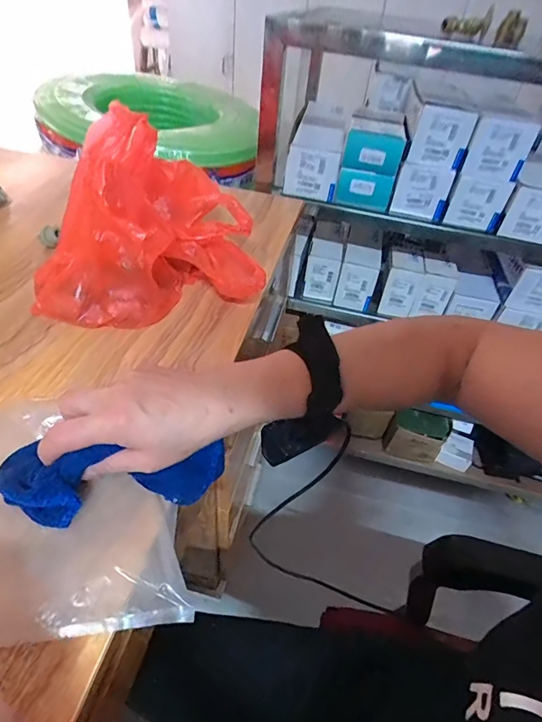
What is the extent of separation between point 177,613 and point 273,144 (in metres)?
0.668

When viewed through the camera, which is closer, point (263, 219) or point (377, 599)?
point (263, 219)

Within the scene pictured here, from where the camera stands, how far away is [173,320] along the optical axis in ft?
1.452

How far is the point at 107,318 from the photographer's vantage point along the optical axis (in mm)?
406

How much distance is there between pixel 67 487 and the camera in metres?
0.270

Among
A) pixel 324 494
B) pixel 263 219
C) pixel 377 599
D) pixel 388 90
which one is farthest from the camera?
pixel 324 494

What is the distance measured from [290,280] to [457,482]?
0.739 m

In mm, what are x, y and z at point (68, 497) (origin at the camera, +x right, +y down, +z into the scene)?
(-130, 88, 267)

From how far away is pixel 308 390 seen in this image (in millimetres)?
303

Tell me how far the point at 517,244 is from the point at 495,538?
2.495 ft

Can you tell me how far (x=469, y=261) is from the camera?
2.631 feet

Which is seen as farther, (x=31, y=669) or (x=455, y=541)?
(x=455, y=541)

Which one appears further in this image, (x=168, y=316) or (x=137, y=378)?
(x=168, y=316)

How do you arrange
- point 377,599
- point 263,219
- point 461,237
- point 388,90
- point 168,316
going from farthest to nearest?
point 377,599 > point 388,90 > point 461,237 > point 263,219 > point 168,316

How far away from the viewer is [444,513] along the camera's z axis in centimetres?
111.7

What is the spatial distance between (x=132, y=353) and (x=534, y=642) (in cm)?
43.5

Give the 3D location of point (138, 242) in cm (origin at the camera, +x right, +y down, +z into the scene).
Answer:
(-11.3, -10.1, 35.3)

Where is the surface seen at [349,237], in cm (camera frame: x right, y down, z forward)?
(16.8, -26.5, 88.3)

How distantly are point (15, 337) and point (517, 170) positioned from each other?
73.1cm

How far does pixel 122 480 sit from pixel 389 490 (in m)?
1.002

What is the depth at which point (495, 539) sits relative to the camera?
1.058m

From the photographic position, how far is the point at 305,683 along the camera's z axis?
41.7 cm

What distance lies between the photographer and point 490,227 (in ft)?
2.292
